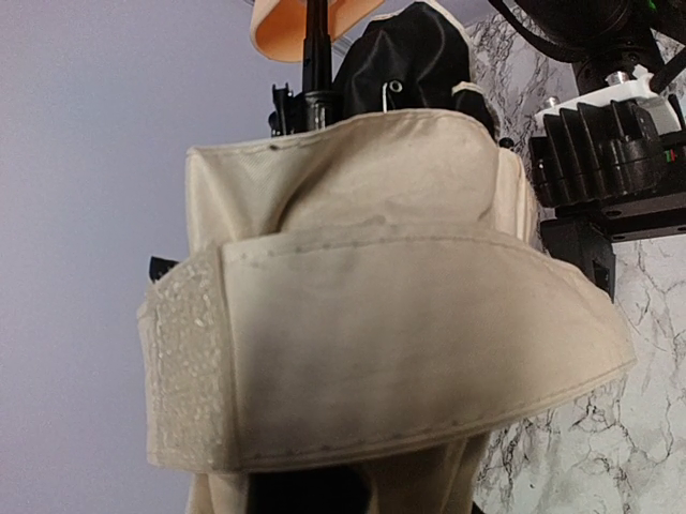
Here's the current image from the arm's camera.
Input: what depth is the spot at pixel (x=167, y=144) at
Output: Close to 0.514 meters.
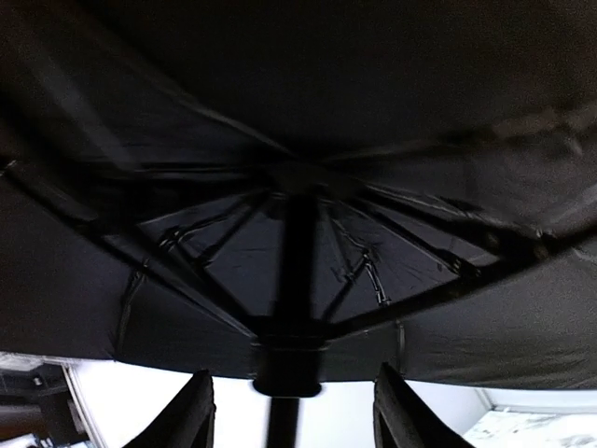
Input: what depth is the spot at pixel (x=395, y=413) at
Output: Close to 0.071 meters.
